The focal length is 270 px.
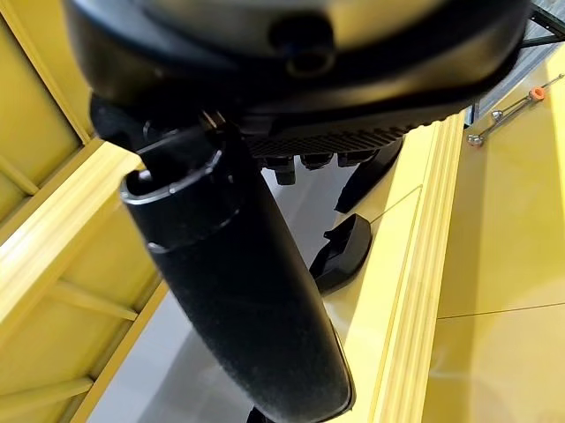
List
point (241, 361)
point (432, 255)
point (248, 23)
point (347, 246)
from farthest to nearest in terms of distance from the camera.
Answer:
1. point (347, 246)
2. point (432, 255)
3. point (241, 361)
4. point (248, 23)

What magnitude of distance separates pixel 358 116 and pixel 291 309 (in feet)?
0.145

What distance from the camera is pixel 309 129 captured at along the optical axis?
0.059 meters

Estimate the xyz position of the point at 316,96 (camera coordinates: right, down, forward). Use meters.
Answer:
(0.006, -0.023, 0.049)

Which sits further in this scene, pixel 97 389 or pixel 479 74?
pixel 97 389

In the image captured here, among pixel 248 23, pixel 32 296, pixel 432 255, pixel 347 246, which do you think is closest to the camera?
pixel 248 23

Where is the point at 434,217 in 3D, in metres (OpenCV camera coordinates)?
(0.191, -0.003, 0.330)

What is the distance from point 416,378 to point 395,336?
0.039 m

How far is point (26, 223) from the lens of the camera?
25.8 centimetres

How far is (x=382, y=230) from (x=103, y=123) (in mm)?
394

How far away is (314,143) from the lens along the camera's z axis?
0.069m

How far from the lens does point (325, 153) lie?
0.271 ft

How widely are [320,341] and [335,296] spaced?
1.297ft

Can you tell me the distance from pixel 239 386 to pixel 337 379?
2.8 centimetres

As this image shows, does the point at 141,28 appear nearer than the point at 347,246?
Yes

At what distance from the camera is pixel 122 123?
5.2 cm

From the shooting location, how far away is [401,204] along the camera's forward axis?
0.382m

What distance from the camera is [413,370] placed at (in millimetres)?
251

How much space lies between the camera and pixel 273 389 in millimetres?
67

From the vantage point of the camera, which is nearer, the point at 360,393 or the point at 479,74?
the point at 479,74

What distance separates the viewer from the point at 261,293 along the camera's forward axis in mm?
57

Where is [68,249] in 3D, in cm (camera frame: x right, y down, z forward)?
(-20.9, 3.0, 25.9)
